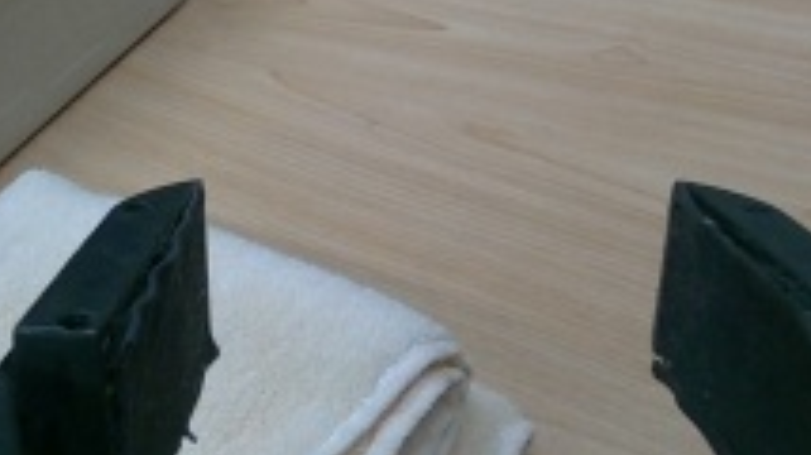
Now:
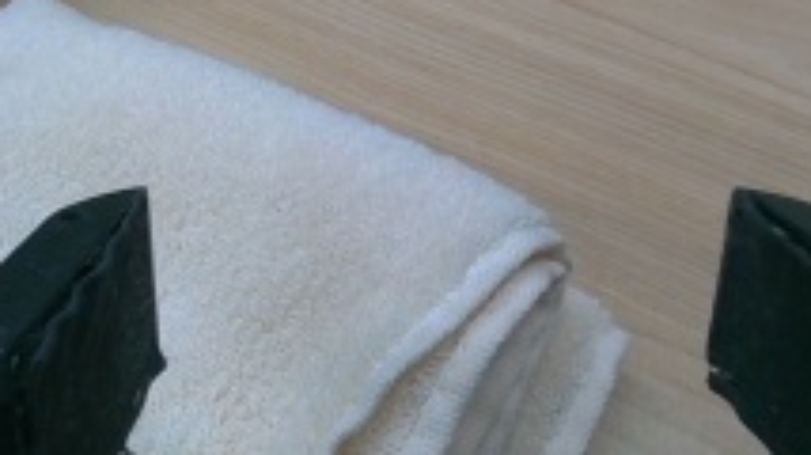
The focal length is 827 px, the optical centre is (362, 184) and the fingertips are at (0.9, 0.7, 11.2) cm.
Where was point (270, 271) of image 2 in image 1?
[228, 390]
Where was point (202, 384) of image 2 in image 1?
out of view
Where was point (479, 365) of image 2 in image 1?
out of view
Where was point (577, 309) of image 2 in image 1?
[491, 405]
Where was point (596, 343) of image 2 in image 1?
[503, 433]
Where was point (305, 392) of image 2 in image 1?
out of view
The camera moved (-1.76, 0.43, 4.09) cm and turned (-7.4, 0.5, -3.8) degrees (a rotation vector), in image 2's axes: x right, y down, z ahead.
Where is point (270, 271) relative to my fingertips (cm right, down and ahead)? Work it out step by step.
In image 1: (228, 390)
Lens distortion: small
Corrected for the turn = (228, 390) rotated by (7.4, -0.5, 3.8) degrees = (214, 271)
Disparity in x = 214 − 270 = -56 px
Pixels from centre = 214 − 362 = -148 px
Depth = (focal length × move right − pixels from centre × move ahead) / disparity = (827 × (-1.76) − (-148) × 4.09) / (-56) = (-1455.52 − (-605.32)) / (-56) = -850.2 / (-56) = 15.2 cm
Right of the camera = (x − centre x) × depth / focal length = (270 − 362) × 15.2 / 827 = -1.7 cm
Down from the camera = (y − centre y) × depth / focal length = (271 − 184) × 15.2 / 827 = 1.6 cm
From the fingertips = (right, down, depth) − fingertips = (-1.7, 1.6, 15.2) − (0.9, 0.7, 11.2) = (-2.6, 0.9, 4.0) cm
Between the fingers? no
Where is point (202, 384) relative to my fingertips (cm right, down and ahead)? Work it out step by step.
In image 1: out of view, so can't triangulate
Depth ≈ 14.4 cm
Right of the camera = (x − centre x) × depth / focal length = (202 − 362) × 14.4 / 827 = -2.8 cm
Down from the camera = (y − centre y) × depth / focal length = (384 − 184) × 14.4 / 827 = 3.5 cm
From the fingertips = (right, down, depth) − fingertips = (-2.8, 3.5, 14.4) − (0.9, 0.7, 11.2) = (-3.7, 2.8, 3.2) cm
Between the fingers? no
